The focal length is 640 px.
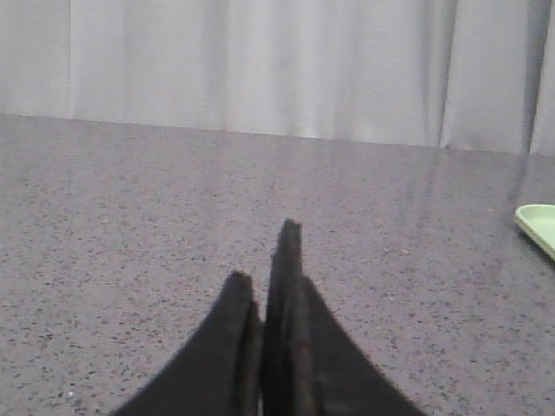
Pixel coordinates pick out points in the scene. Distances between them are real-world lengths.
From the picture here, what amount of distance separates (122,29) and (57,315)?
460mm

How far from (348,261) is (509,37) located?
43.4 centimetres

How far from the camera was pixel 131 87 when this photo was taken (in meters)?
0.736

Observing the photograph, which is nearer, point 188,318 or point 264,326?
point 264,326

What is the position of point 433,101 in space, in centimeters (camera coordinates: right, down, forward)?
(18.4, -12.5, 75.5)

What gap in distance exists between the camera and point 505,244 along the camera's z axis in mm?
483

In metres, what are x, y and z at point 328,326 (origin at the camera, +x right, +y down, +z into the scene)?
(0.007, 0.017, 0.094)

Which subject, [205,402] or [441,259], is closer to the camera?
[205,402]

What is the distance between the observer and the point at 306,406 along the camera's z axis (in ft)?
0.242

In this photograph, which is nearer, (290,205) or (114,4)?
(290,205)

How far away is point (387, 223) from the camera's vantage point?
0.502 m

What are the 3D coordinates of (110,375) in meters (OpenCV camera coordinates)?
(-0.074, 0.074, 0.291)

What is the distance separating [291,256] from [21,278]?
0.291 m

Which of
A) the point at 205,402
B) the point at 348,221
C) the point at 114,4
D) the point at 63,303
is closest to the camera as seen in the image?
the point at 205,402

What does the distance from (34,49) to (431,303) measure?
54.7 centimetres

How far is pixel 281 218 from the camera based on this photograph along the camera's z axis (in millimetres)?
495

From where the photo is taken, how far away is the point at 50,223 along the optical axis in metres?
0.448

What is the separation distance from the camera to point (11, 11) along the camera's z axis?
2.309 ft

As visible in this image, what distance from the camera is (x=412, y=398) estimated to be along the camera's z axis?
0.294 m

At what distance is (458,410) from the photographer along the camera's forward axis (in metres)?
0.289

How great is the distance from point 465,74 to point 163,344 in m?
0.547

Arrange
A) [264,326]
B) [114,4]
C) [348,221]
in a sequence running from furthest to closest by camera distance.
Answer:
[114,4]
[348,221]
[264,326]

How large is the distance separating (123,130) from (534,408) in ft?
1.790
